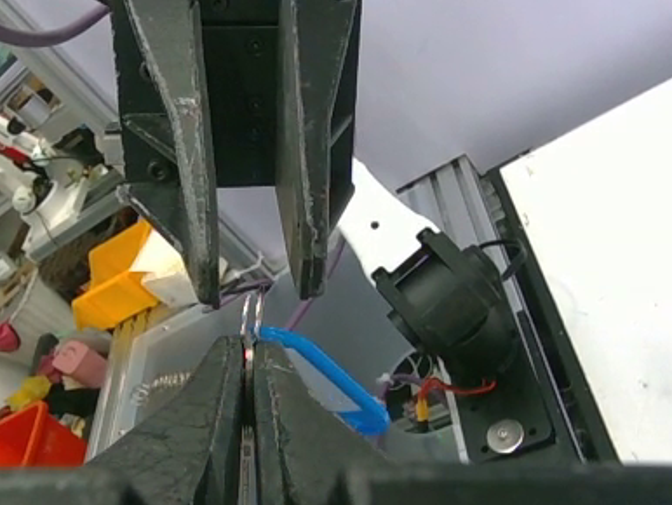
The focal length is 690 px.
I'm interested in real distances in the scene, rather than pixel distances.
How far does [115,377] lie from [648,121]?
28.89 inches

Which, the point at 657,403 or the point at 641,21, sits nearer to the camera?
the point at 657,403

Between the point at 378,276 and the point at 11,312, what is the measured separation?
7.843 ft

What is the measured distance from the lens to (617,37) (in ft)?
2.483

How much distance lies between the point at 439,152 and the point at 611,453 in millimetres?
423

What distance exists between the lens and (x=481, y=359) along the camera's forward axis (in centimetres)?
57.3

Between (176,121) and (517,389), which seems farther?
(517,389)

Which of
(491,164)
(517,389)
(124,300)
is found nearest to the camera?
(517,389)

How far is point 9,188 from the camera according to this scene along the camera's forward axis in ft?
4.427

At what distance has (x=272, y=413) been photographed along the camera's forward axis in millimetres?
100

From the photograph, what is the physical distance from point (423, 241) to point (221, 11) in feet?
1.173

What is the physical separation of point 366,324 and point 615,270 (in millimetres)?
251

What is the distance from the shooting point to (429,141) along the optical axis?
82.6 cm

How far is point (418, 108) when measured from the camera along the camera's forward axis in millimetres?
797

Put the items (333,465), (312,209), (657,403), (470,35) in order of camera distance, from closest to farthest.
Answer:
1. (333,465)
2. (312,209)
3. (657,403)
4. (470,35)

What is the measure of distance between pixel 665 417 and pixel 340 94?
42.0cm

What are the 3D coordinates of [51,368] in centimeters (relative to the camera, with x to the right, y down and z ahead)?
(-109.6, 44.5, 252.6)

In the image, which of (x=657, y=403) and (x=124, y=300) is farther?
(x=124, y=300)

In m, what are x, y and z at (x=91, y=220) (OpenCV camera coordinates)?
(-0.499, -0.066, 1.356)

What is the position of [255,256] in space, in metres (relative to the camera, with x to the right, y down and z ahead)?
(-0.107, 0.006, 0.891)

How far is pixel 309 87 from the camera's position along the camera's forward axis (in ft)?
0.554

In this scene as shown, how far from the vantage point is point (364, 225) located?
0.546 m

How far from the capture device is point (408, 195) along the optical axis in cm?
85.1
